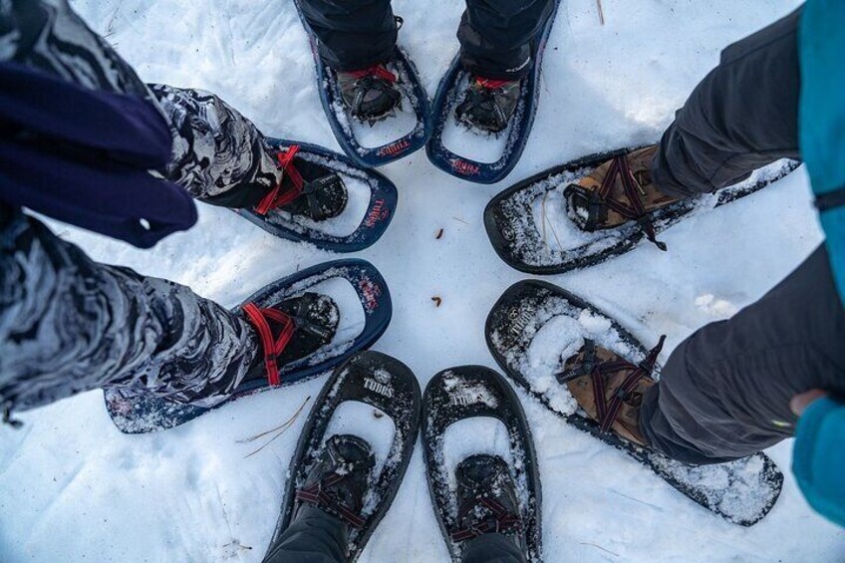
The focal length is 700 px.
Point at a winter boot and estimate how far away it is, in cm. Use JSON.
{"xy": [291, 190], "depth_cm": 120.3}
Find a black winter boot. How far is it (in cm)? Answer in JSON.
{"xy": [487, 500], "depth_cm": 115.0}
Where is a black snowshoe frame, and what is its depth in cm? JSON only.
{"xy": [529, 236], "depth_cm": 123.0}
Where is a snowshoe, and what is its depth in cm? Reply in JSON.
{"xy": [586, 219], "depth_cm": 121.6}
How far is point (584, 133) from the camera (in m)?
1.281
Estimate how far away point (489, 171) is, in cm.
122.1
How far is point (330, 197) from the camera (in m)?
1.230
